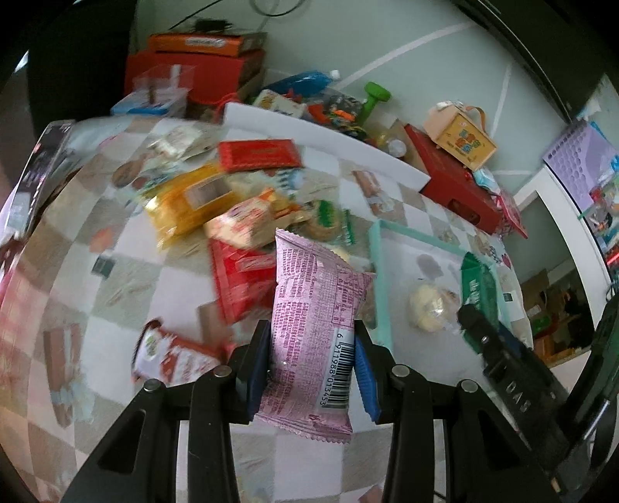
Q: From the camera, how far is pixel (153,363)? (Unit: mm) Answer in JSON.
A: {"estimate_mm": 133}
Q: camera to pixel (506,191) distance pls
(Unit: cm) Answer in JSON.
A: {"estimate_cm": 61.3}
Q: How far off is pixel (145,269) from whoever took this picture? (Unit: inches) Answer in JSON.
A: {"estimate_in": 7.2}
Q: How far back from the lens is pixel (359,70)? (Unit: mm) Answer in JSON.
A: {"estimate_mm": 463}
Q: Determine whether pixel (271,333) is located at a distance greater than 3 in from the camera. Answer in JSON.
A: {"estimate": true}
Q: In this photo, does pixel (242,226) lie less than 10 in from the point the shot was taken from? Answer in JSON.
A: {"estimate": true}
